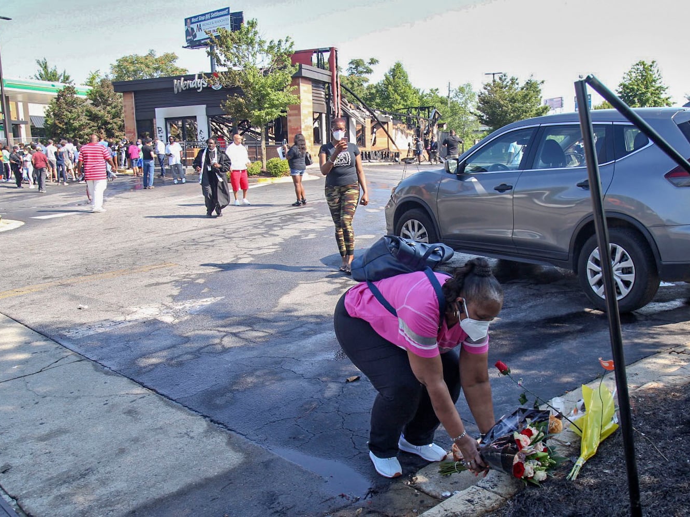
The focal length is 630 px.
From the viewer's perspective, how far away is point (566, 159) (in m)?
6.24

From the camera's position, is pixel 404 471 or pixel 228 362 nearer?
pixel 404 471

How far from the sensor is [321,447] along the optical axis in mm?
3621

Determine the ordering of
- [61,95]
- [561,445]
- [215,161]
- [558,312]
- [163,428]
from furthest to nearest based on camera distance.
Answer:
[61,95], [215,161], [558,312], [163,428], [561,445]

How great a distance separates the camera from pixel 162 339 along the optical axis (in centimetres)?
559

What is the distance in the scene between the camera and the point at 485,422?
10.3 ft

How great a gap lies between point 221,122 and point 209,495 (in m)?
31.7

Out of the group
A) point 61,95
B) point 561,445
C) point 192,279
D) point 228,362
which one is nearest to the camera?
point 561,445

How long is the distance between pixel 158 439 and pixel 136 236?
327 inches

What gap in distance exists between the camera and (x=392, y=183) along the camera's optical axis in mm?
20876

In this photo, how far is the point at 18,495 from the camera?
321cm

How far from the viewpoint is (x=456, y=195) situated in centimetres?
724

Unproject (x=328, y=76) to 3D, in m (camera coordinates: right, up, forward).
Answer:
(-0.84, 9.20, 31.91)

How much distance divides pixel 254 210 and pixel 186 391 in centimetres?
1050

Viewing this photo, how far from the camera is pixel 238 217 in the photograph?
44.2 feet

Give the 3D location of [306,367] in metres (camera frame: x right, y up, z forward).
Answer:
(-0.30, -0.83, 4.81)

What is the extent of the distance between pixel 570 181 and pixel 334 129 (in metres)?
3.25

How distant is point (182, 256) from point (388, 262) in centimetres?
677

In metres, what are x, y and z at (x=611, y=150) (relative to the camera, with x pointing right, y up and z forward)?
(2.43, 0.98, 5.75)

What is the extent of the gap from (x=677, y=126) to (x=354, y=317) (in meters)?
3.75

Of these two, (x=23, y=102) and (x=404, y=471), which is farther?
(x=23, y=102)

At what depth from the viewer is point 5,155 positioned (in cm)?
2857

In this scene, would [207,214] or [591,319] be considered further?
[207,214]
